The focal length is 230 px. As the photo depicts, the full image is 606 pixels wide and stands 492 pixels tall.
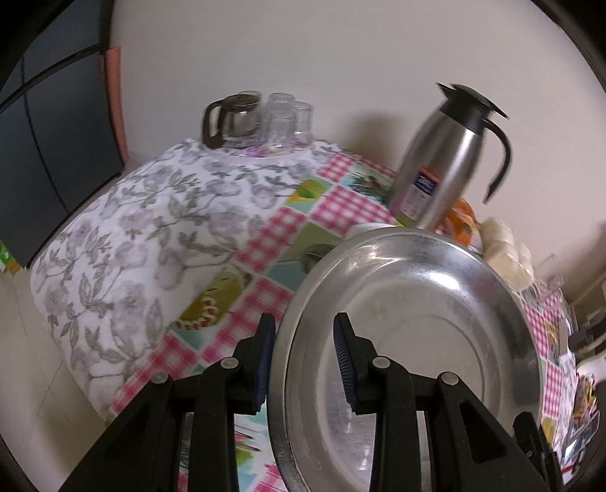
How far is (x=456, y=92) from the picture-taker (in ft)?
0.71

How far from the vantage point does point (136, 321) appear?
217mm

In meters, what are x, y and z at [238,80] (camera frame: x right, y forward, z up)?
(-0.185, 0.510, 0.527)

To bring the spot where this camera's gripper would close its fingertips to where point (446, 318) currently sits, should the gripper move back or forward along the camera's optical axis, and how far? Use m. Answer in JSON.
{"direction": "forward", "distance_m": 0.024}

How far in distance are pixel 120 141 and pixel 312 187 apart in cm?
132.6

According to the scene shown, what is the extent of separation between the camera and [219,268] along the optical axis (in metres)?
0.28

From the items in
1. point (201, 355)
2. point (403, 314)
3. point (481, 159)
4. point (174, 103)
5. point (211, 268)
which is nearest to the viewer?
point (403, 314)

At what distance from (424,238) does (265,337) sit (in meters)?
0.13

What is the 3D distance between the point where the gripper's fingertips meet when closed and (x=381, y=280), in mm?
64

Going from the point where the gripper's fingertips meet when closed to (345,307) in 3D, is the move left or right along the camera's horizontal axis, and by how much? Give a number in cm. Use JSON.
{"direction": "right", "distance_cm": 2.7}

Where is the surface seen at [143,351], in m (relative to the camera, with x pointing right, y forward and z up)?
(-0.176, 0.199, -0.101)

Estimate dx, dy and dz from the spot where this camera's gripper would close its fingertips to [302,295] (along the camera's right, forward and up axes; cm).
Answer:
(0.1, -1.2, 1.7)

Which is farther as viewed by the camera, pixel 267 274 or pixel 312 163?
pixel 312 163

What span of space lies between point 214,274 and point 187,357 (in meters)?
0.11

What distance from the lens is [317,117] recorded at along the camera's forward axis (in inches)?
20.28

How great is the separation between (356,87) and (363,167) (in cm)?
20.0

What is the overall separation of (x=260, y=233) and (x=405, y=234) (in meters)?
0.21

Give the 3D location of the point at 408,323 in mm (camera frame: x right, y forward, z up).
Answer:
(76, 150, -45)

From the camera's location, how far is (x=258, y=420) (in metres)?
0.18

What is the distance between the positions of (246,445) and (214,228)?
277 millimetres

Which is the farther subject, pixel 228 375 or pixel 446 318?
pixel 446 318

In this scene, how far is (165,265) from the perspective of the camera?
267 mm

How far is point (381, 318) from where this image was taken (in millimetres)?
147

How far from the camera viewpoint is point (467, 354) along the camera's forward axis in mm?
144

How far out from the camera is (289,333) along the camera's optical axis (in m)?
0.10

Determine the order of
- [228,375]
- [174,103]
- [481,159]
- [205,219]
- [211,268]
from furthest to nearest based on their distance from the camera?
[174,103]
[481,159]
[205,219]
[211,268]
[228,375]

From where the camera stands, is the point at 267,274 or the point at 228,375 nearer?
the point at 228,375
